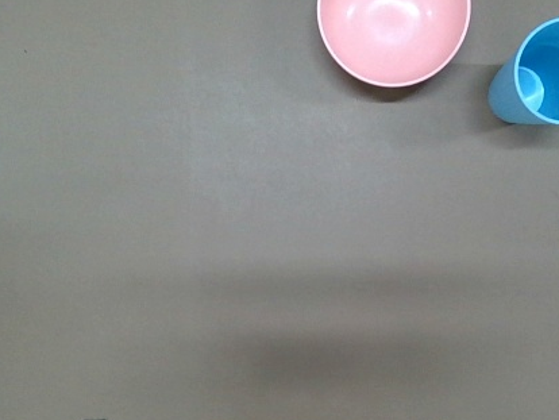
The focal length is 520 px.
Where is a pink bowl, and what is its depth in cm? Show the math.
Pixel: (393, 3)
Edges: (317, 7), (470, 7)
Apparent size = 470 - 317 = 153 px
Real size ≈ 13.5 cm
Distance from the camera = focal length × real size / apparent size = 520 × 13.5 / 153 = 45.9 cm
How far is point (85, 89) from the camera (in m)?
0.525
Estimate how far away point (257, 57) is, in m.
0.517
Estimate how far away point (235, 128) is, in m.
0.525
